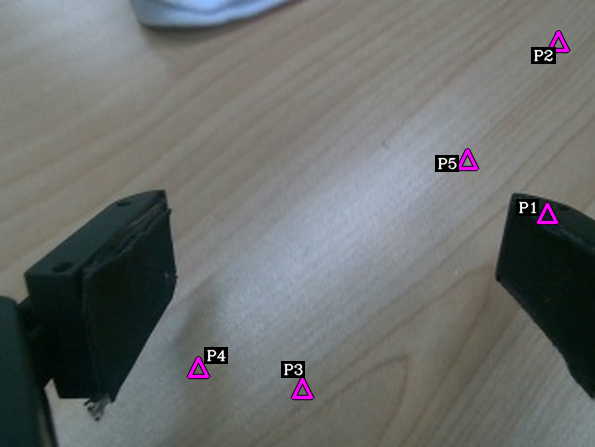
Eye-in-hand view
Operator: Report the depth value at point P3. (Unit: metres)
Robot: The camera is 0.109 m from point P3.
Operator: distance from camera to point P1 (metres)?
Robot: I'd estimate 0.084 m.
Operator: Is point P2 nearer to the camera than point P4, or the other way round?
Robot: Closer: point P4
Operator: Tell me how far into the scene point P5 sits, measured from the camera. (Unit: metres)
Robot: About 0.143 m from the camera.
